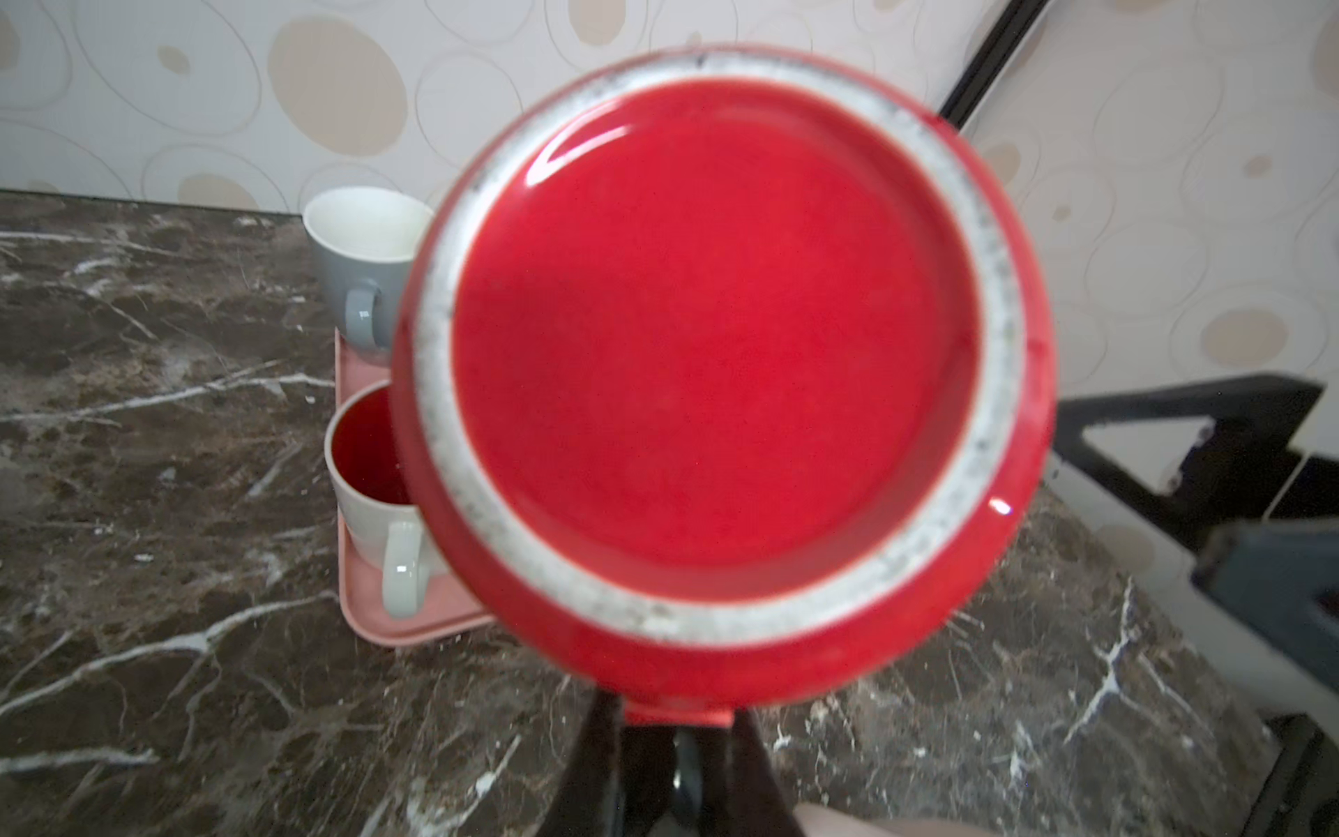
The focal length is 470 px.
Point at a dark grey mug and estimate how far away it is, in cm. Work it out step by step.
Pixel: (365, 224)
Edge pixels: (334, 318), (376, 187)
Apparent span = sqrt((376 - 334)^2 + (318 - 187)^2) = 138 px
Real span: about 9.2 cm
Distance from the camera = focal length * real span / apparent span = 470 * 9.2 / 138 = 31.3 cm
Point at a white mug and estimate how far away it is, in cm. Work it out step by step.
Pixel: (392, 542)
Edge pixels: (349, 398), (417, 613)
Apparent span = sqrt((417 - 349)^2 + (613 - 398)^2) = 225 px
Real span: about 11.1 cm
Distance from the camera = focal length * real span / apparent span = 470 * 11.1 / 225 = 23.2 cm
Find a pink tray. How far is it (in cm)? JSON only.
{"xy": [453, 612], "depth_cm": 27.7}
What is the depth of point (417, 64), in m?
0.434
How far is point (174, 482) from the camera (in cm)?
27.5
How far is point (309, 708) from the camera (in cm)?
23.3
